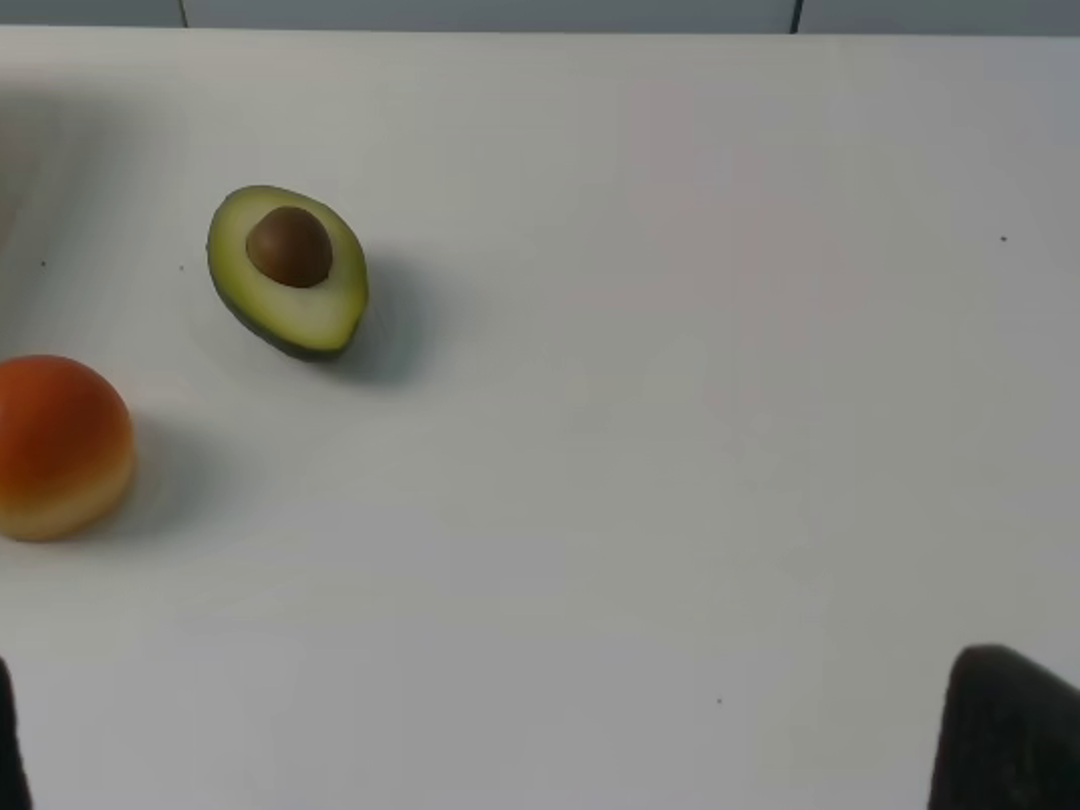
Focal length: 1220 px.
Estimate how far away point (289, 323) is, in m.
0.448
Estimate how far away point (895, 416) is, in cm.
45.0
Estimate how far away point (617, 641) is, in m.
0.389
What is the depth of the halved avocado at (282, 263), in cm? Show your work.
Physical size ≈ 6.6 cm
Edges: (214, 218), (360, 315)
Size in the image = √((360 − 214)² + (315 − 218)²) = 175 px
Distance = focal length × physical size / size in the image = 1220 × 6.6 / 175 = 46.0 cm
